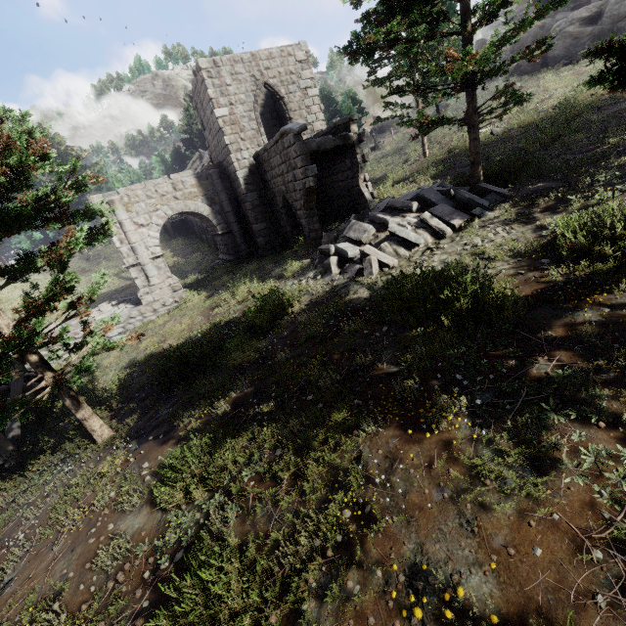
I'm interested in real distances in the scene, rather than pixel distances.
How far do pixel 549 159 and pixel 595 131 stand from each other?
2.89m

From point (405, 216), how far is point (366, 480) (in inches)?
335

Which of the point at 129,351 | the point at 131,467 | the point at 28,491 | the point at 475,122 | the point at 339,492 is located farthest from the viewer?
the point at 129,351

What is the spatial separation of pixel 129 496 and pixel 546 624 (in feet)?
19.1

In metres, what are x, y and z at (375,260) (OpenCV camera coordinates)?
(1.75, -1.47, 8.80)

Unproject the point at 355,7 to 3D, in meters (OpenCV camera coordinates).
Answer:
(1.18, -8.48, 8.68)

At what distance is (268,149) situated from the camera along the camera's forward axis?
14664 millimetres

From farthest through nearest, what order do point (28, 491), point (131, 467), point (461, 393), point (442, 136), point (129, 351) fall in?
point (442, 136) > point (129, 351) > point (28, 491) > point (131, 467) > point (461, 393)

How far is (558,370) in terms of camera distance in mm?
3887

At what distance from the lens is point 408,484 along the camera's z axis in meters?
3.42

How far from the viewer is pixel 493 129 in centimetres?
1766

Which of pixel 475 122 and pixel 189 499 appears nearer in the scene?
pixel 189 499

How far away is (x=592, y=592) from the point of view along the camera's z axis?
237 centimetres

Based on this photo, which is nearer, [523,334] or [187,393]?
[523,334]

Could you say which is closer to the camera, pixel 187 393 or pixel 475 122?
pixel 187 393

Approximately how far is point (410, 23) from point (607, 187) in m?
6.49

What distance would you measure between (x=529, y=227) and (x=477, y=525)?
714cm

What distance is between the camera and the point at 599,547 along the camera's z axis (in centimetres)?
250

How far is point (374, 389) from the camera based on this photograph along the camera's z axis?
494 cm

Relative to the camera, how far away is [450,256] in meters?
7.75

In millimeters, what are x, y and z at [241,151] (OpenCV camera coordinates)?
(-3815, -8590, 16609)

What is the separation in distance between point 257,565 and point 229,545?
2.49ft

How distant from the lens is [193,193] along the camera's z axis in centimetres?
1834
